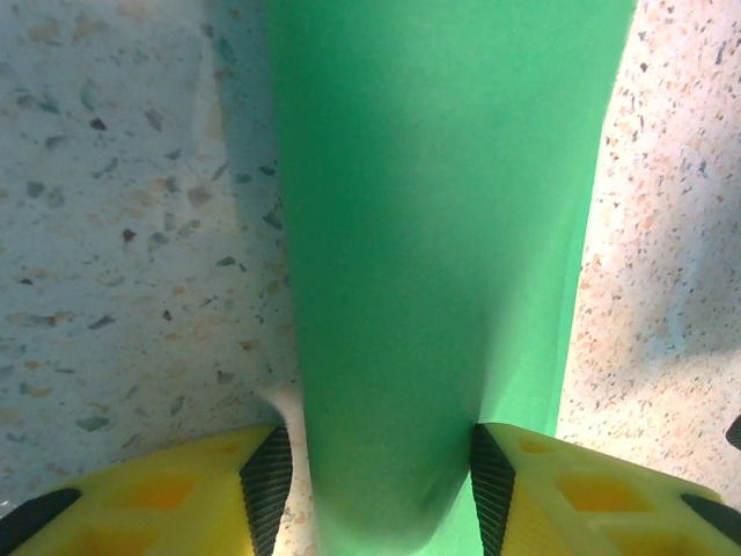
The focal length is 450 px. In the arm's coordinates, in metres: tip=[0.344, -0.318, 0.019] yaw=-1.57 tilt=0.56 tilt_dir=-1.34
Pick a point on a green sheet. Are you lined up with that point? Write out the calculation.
Green sheet: at (441, 121)
Going straight down, the gripper lands at: (370, 436)
Gap right in the picture ~ 0.012 m
Gap up in the picture ~ 0.063 m
Picture right, in the arm's axes = (cos(yaw), sin(yaw)) = (cos(-1.57), sin(-1.57)) = (0.001, -1.000)
Picture up, in the arm's axes = (-sin(yaw), cos(yaw)) = (1.000, 0.001)
Move = gap right * picture right + gap up * picture up = 0.012 * (0.001, -1.000) + 0.063 * (1.000, 0.001) = (0.063, -0.012) m
New position = tip + move = (0.344, -0.318) + (0.063, -0.012) = (0.407, -0.330) m
Length of the move = sqrt(0.063**2 + (-0.012)**2) = 0.064 m
Lined up (within 0.02 m)? 0.064 >= 0.02, so no
